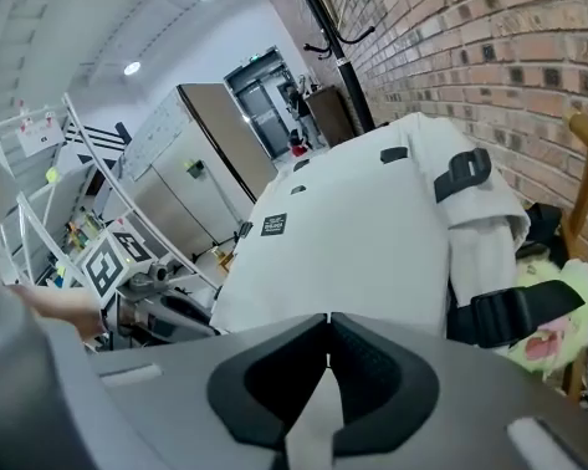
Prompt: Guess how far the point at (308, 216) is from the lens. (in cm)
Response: 19.7 centimetres

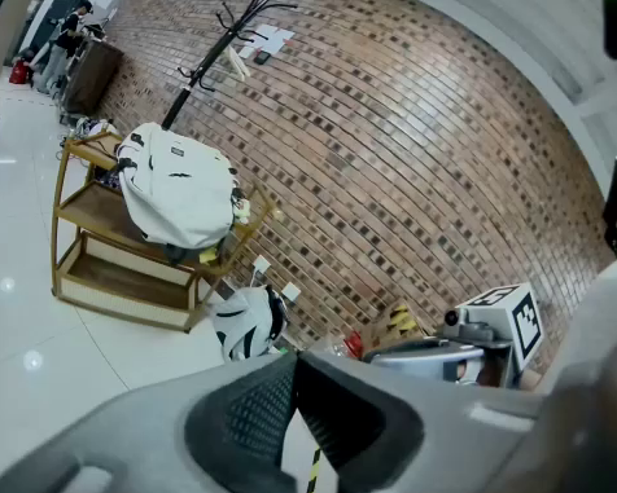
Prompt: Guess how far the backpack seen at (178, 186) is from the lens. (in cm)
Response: 44.8 centimetres

